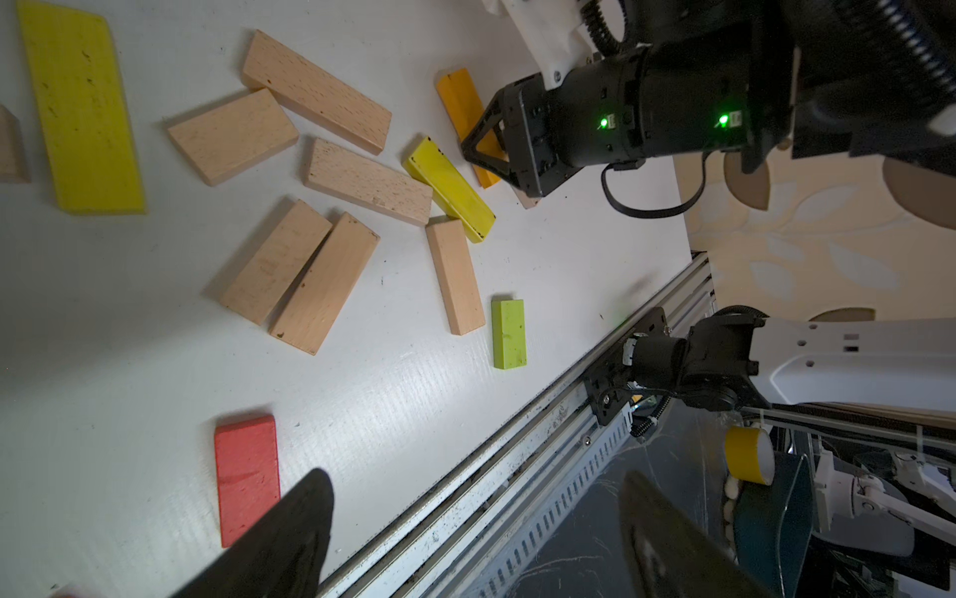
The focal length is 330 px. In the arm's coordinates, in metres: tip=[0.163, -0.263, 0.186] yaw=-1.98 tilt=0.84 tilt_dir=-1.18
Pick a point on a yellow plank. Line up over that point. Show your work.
Yellow plank: pixel (426, 165)
Where the gripper would land: (324, 397)
Offset right in the image ≈ 0.064 m
Offset up in the image ≈ 0.164 m
Image right, in the arm's axes = (cos(yaw), sin(yaw)) = (cos(-1.98), sin(-1.98)) = (-0.398, -0.917)
Image up, in the arm's axes = (-sin(yaw), cos(yaw)) = (0.917, -0.398)
Move = offset right × image right + offset up × image up = 0.064 × (-0.398, -0.917) + 0.164 × (0.917, -0.398) = (0.125, -0.124) m
Target = tip + move = (0.163, -0.263) + (0.125, -0.124) = (0.288, -0.387) m
Length of the move = √(0.125² + (-0.124)²) = 0.176 m
Lined up before moving (within 0.02 m)? 0.176 ≥ 0.02, so no
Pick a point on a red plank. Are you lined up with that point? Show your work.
Red plank: pixel (247, 453)
Where the gripper would land: (324, 397)
Offset right in the image ≈ -0.044 m
Offset up in the image ≈ -0.022 m
Image right, in the arm's axes = (cos(yaw), sin(yaw)) = (cos(-1.98), sin(-1.98)) = (-0.398, -0.917)
Image up, in the arm's axes = (-sin(yaw), cos(yaw)) = (0.917, -0.398)
Move = offset right × image right + offset up × image up = -0.044 × (-0.398, -0.917) + (-0.022) × (0.917, -0.398) = (-0.003, 0.049) m
Target = tip + move = (0.163, -0.263) + (-0.003, 0.049) = (0.160, -0.214) m
Length of the move = √((-0.003)² + 0.049²) = 0.049 m
Lined up (within 0.02 m)? 0.049 ≥ 0.02, so no
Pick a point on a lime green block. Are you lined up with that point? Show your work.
Lime green block: pixel (506, 310)
Where the gripper would land: (324, 397)
Offset right in the image ≈ 0.149 m
Offset up in the image ≈ 0.059 m
Image right, in the arm's axes = (cos(yaw), sin(yaw)) = (cos(-1.98), sin(-1.98)) = (-0.398, -0.917)
Image up, in the arm's axes = (-sin(yaw), cos(yaw)) = (0.917, -0.398)
Move = offset right × image right + offset up × image up = 0.149 × (-0.398, -0.917) + 0.059 × (0.917, -0.398) = (-0.005, -0.160) m
Target = tip + move = (0.163, -0.263) + (-0.005, -0.160) = (0.158, -0.423) m
Length of the move = √((-0.005)² + (-0.160)²) = 0.160 m
Lined up (within 0.02 m)? 0.160 ≥ 0.02, so no
